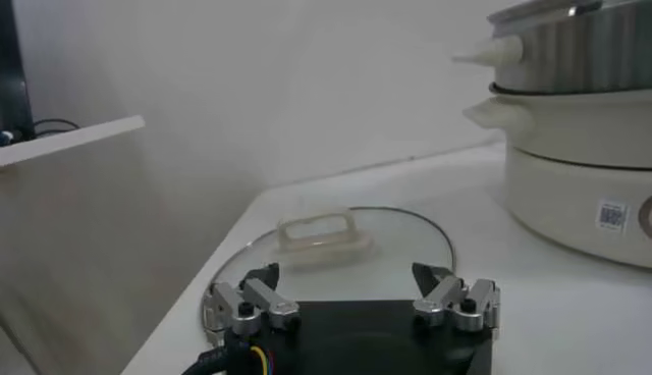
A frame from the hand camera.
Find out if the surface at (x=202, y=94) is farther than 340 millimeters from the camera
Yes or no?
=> yes
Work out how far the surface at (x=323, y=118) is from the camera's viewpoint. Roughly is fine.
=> 673 millimeters
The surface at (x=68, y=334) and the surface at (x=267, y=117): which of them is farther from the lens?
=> the surface at (x=68, y=334)
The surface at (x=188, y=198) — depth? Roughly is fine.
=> 761 millimeters
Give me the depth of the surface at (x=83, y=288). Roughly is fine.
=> 884 millimeters
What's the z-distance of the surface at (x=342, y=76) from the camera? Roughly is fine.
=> 641 millimeters
